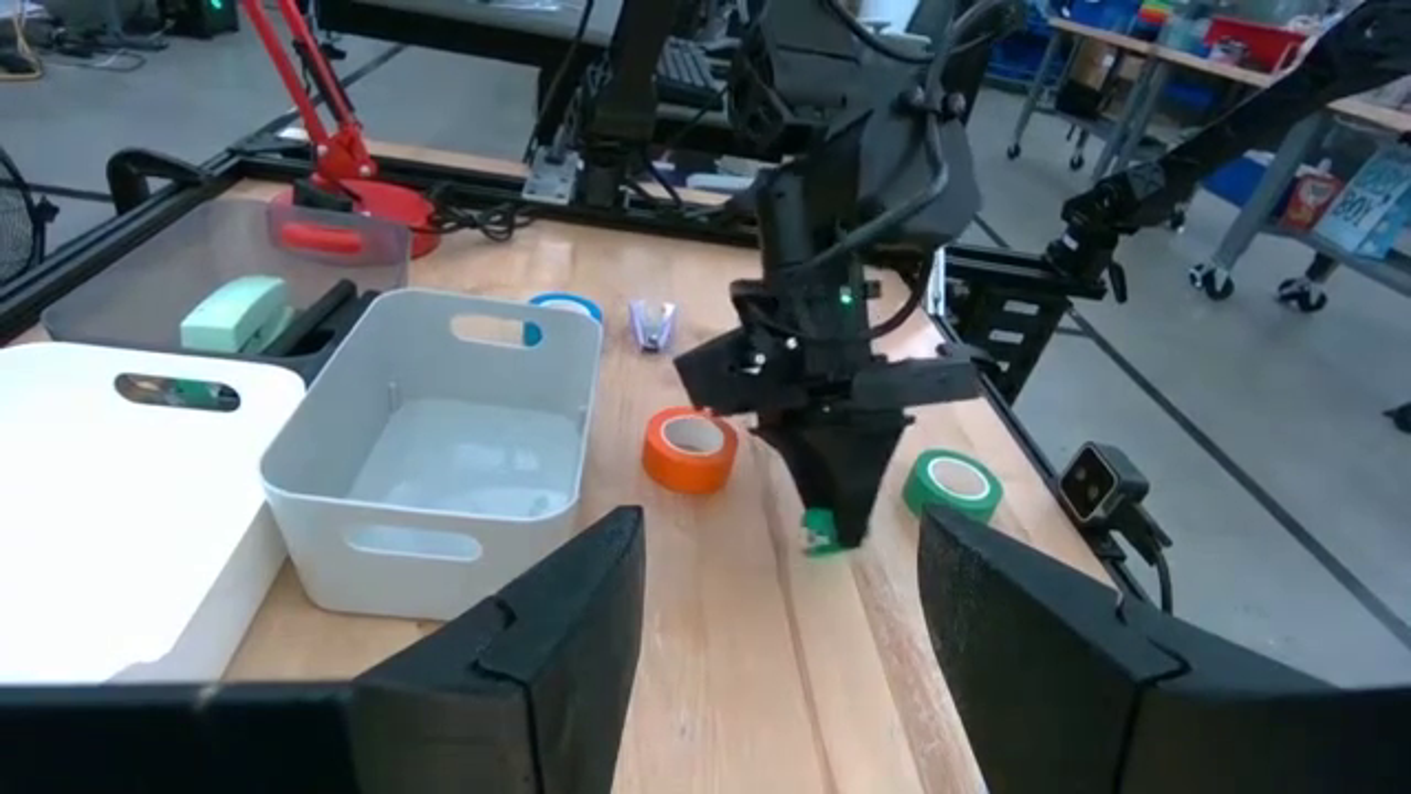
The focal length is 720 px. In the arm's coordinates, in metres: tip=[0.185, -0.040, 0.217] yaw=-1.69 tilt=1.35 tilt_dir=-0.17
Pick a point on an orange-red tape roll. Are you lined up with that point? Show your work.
Orange-red tape roll: pixel (693, 442)
Where the gripper would land if it went straight down: below the image
Offset right in the image ≈ 0.018 m
Offset up in the image ≈ 0.308 m
Image right, in the arm's axes = (cos(yaw), sin(yaw)) = (cos(-1.69), sin(-1.69)) = (-0.119, -0.993)
Image up, in the arm's axes = (-sin(yaw), cos(yaw)) = (0.993, -0.119)
Move = offset right · image right + offset up · image up = 0.018 · (-0.119, -0.993) + 0.308 · (0.993, -0.119) = (0.304, -0.055) m
Goal = tip + move = (0.185, -0.040) + (0.304, -0.055) = (0.489, -0.095) m
Distance to move = √(0.304² + (-0.055)²) = 0.309 m
Lined up (within 0.02 m)? 0.309 ≥ 0.02, so no
